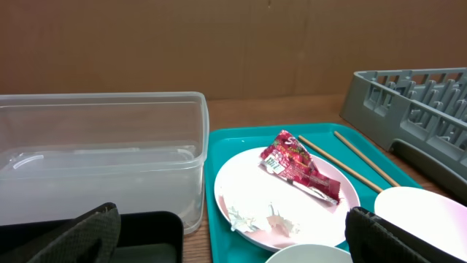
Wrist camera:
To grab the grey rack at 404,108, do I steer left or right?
right
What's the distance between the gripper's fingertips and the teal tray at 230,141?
around 0.347 m
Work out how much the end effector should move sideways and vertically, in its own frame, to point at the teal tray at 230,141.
left: 0.006 m, then down: 0.138 m
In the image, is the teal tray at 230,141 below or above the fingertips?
above
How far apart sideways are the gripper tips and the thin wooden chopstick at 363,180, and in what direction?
right: 0.195 m
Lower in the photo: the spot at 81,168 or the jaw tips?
the jaw tips
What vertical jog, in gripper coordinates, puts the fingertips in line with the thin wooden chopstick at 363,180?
down: 0.149 m
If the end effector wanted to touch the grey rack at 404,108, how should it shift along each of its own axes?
right: 0.293 m, then down: 0.069 m, then forward: 0.311 m
